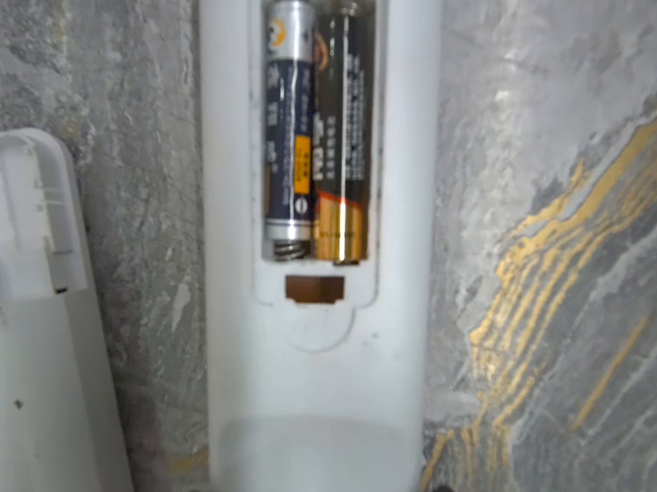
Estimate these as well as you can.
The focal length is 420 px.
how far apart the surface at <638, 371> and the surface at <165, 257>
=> ~4.7 inches.
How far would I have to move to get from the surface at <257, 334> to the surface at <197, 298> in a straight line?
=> ~1.1 inches.
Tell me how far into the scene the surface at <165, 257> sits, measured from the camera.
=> ~4.1 inches.
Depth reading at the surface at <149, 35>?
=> ~4.0 inches.
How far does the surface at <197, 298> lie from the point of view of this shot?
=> ~4.1 inches.
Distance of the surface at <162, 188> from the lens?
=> ~4.0 inches.
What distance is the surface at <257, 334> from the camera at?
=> ~3.3 inches.
